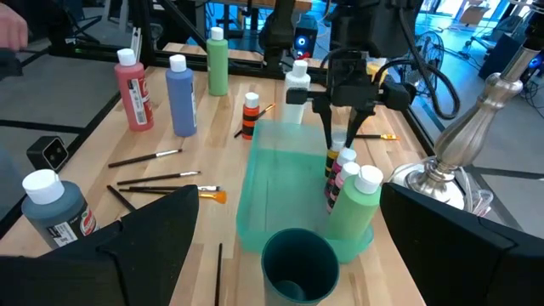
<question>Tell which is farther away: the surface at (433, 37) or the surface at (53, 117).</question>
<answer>The surface at (433, 37).</answer>
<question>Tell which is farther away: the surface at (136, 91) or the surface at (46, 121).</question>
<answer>The surface at (46, 121).</answer>
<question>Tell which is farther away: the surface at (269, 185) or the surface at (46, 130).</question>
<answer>The surface at (46, 130).</answer>
